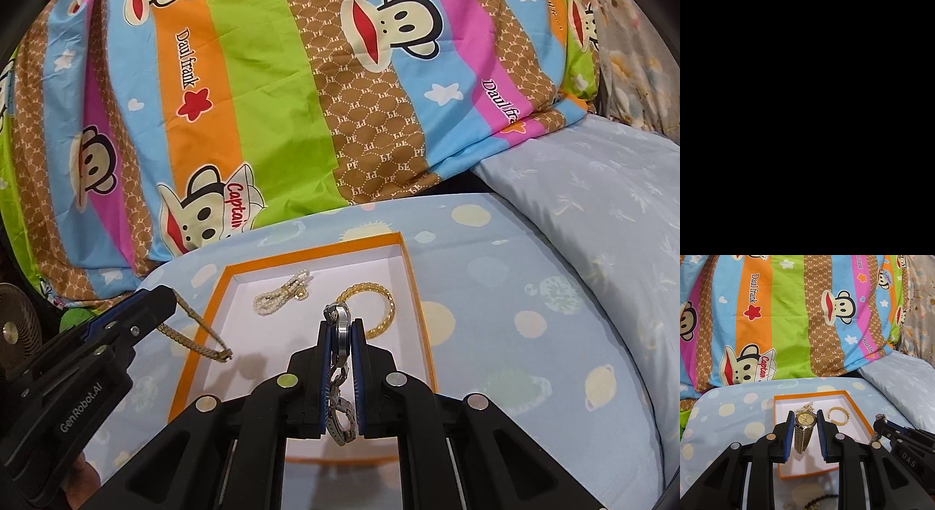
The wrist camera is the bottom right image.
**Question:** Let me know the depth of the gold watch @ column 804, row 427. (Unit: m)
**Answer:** 0.114 metres

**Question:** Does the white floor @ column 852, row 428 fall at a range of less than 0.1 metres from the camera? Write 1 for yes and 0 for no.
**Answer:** 0

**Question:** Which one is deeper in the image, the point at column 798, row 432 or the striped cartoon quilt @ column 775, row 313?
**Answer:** the striped cartoon quilt @ column 775, row 313

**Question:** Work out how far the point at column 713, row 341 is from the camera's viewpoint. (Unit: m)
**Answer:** 0.334 metres

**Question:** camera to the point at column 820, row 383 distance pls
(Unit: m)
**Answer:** 0.420 metres

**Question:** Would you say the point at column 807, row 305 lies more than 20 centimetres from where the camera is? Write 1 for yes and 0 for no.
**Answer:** 1

